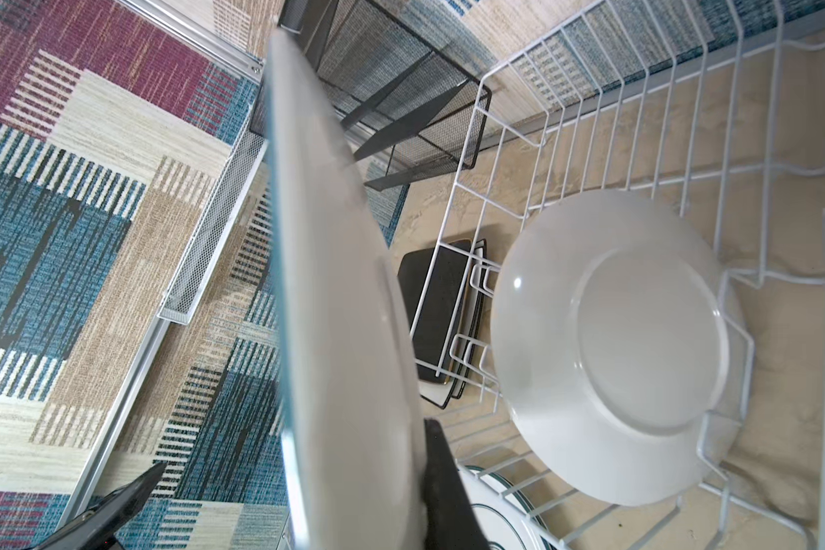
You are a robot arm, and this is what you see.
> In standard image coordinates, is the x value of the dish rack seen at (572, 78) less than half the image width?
no
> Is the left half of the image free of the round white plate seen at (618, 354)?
yes
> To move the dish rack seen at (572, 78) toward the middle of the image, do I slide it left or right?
left
